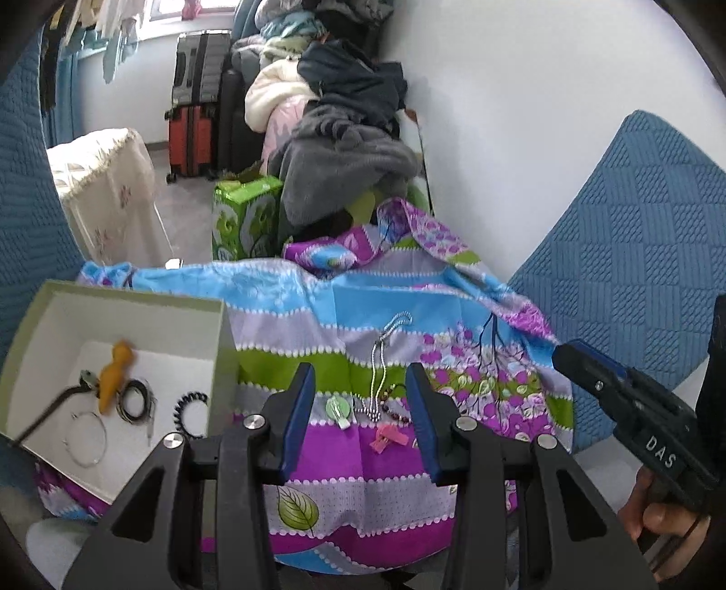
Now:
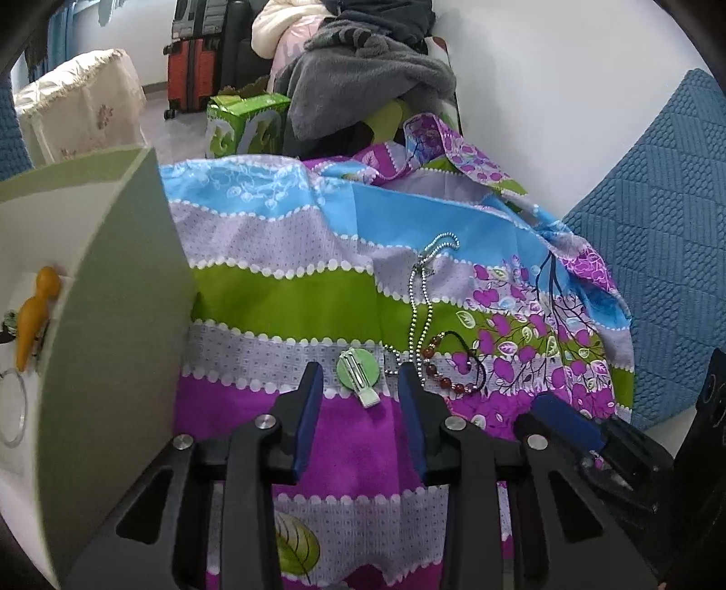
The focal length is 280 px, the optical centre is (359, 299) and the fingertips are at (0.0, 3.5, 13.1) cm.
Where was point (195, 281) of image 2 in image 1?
[237, 358]
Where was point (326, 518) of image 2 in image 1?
[322, 492]
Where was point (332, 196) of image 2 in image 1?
[319, 296]
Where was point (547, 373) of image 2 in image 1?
[480, 407]
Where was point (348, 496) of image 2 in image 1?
[334, 479]
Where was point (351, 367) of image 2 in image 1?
[334, 407]
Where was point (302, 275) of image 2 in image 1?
[303, 355]
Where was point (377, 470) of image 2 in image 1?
[350, 467]
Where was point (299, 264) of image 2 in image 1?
[300, 347]
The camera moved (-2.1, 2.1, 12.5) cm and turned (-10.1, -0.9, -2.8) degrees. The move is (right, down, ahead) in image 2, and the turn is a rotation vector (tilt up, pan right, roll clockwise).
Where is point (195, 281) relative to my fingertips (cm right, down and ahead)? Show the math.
In image 1: (237, 358)
Lens distortion: too large to triangulate
Depth by eye ~ 15.6 cm
Right of the camera ~ -10.5 cm
Down from the camera ~ -1.1 cm
From the fingertips = (right, down, depth) - fingertips = (-10.5, -1.1, 15.6) - (0.0, 3.5, 13.1) = (-10.5, -4.6, 2.5) cm
Between the fingers? no
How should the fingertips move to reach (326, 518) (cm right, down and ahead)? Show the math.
In image 1: (322, 492)
Lens distortion: significant, but it mostly cancels in the depth
Without the rotation = (322, 492) rotated by (10.1, 0.9, 2.8) degrees = (322, 425)
Shift in y = 425 - 518 = -93 px
Pixels from centre = 425 - 299 = 126 px
Depth = (focal length * move down - pixels from centre * move ahead) / shift = (280 * 2.1 - 126 * 12.5) / (-93) = (588 - 1575) / (-93) = -987 / (-93) = 10.6 cm
Right of the camera ~ -1.7 cm
Down from the camera ~ 10.9 cm
From the fingertips = (right, down, depth) - fingertips = (-1.7, 10.9, 10.6) - (0.0, 3.5, 13.1) = (-1.7, 7.4, -2.5) cm
Between the fingers? no
